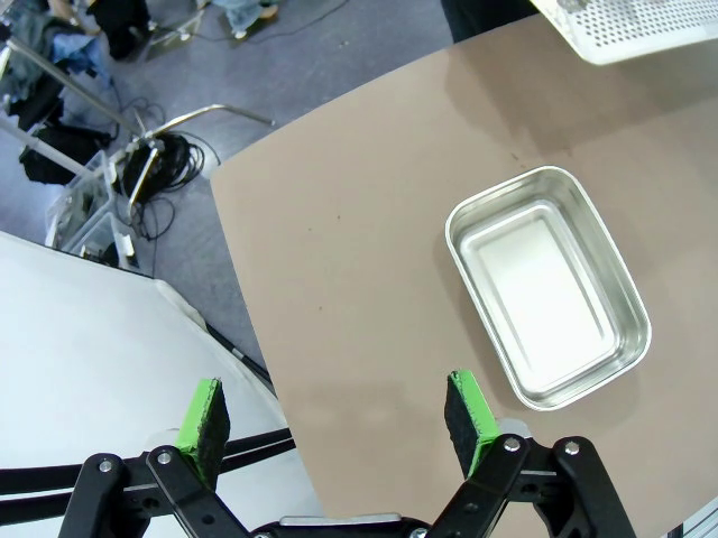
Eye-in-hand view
Operator: Which has the lower depth value, point (x=108, y=114) or point (x=599, y=309)?
Robot: Point (x=599, y=309)
Operator: So which is further, point (x=64, y=228) or point (x=390, y=458)?
Robot: Point (x=64, y=228)
Operator: What's the z-distance of point (x=380, y=214) from the camera?
Robot: Roughly 40.2 cm
